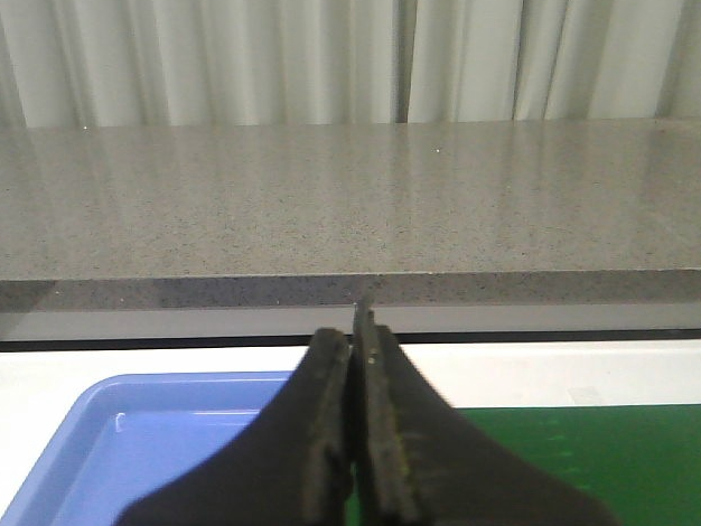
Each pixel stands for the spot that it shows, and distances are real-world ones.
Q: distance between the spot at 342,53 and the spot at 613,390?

84.8 cm

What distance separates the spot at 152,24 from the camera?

106.6 cm

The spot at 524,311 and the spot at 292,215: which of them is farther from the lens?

the spot at 292,215

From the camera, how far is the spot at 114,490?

46.8 cm

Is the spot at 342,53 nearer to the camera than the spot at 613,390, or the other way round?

the spot at 613,390

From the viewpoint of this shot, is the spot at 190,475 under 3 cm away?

no

